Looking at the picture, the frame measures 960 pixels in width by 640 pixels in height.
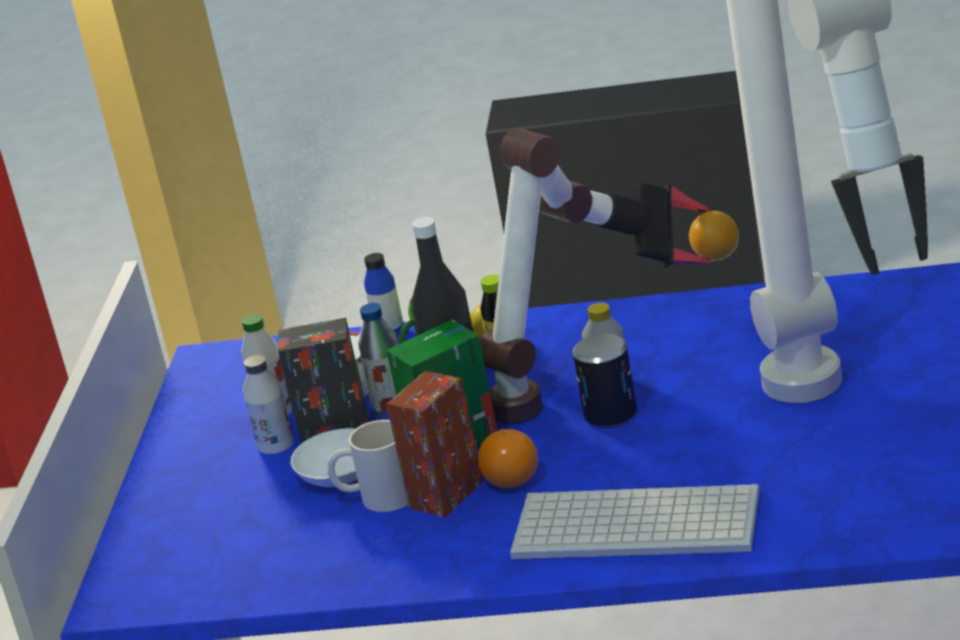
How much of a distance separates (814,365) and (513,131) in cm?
51.2

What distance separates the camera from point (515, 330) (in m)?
3.061

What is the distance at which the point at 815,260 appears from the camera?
494.3 cm

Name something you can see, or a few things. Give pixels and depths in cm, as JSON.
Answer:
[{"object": "bottle", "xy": [376, 358], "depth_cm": 312.1}]

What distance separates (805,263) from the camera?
295.8cm

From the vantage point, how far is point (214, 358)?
11.226 feet

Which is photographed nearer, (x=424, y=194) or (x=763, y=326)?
(x=763, y=326)

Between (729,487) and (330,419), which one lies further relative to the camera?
(330,419)

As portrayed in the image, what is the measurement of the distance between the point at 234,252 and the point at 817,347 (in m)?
1.984

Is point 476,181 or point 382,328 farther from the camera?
point 476,181

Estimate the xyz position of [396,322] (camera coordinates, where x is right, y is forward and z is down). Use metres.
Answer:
(-0.125, 3.372, 0.004)

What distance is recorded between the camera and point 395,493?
295.6cm

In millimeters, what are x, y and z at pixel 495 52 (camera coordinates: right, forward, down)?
(44, 6326, -752)

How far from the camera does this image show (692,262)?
328.4 centimetres

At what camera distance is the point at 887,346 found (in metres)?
3.117

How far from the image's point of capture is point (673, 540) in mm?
2771

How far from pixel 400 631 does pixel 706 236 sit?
1094 millimetres

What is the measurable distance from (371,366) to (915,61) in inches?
119.26
